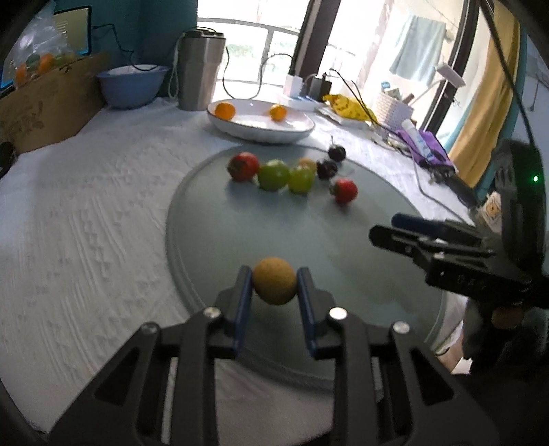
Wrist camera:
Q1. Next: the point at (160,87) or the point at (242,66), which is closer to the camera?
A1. The point at (160,87).

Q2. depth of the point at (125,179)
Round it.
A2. 0.18 m.

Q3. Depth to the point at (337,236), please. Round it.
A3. 0.19 m.

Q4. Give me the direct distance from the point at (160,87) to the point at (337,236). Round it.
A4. 0.49 m.

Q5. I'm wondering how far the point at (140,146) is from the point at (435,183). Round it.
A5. 0.57 m.

